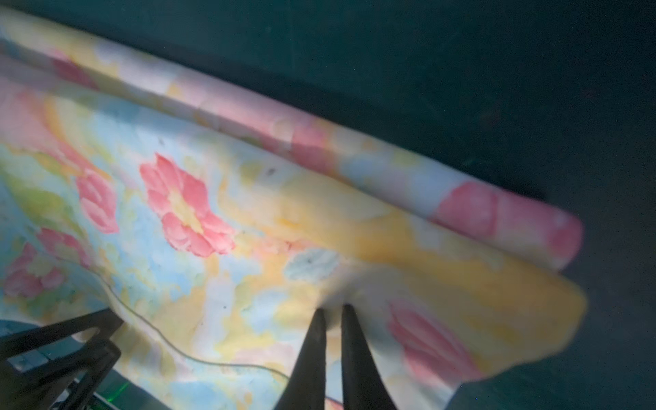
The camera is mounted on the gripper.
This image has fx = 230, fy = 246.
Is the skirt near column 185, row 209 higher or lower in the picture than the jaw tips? Higher.
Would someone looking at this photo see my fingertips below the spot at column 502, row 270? Yes.
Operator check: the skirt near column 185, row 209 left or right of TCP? Left.
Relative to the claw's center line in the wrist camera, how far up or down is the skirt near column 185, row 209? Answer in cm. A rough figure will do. Up by 4 cm.
